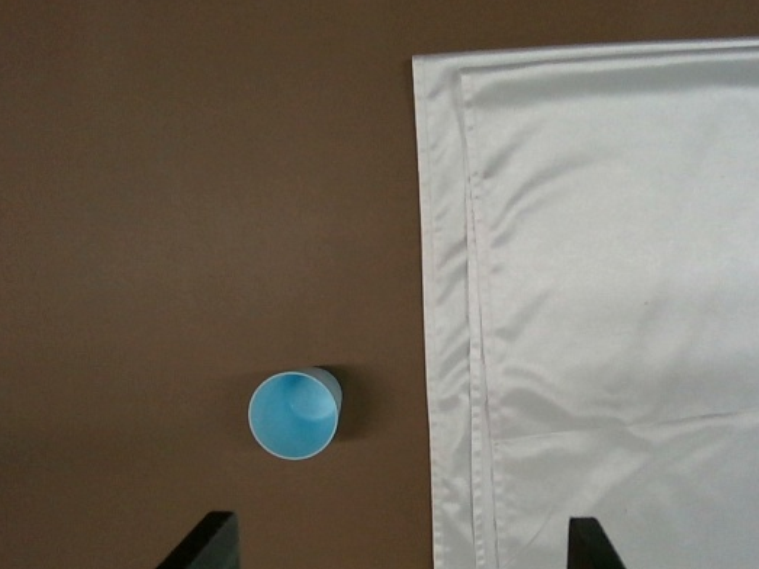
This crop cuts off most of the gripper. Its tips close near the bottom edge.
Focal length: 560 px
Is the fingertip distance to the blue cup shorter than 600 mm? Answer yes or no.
yes
